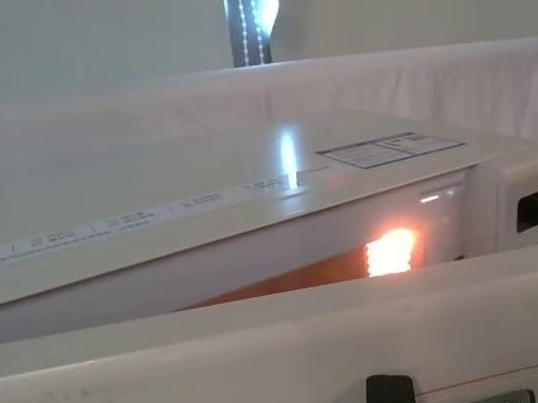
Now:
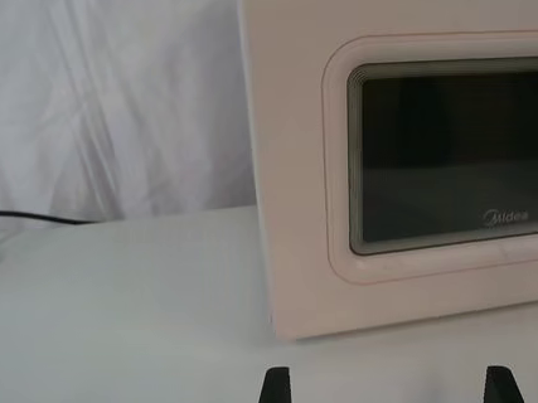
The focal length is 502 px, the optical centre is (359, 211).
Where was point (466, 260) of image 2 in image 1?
out of view
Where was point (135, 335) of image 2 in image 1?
out of view
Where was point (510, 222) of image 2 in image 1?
out of view
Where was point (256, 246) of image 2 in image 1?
out of view
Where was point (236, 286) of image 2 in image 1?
out of view
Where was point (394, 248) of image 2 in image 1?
out of view
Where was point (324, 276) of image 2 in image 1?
out of view
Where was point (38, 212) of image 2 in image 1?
out of view
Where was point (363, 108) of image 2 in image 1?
out of view
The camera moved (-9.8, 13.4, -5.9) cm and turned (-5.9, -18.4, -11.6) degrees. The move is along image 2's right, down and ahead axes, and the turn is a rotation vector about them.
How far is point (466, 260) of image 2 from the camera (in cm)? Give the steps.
Match in image 1: out of view, so can't triangulate
Estimated depth ≈ 35.4 cm
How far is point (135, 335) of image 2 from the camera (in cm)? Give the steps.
Match in image 1: out of view, so can't triangulate
Estimated depth ≈ 37.3 cm
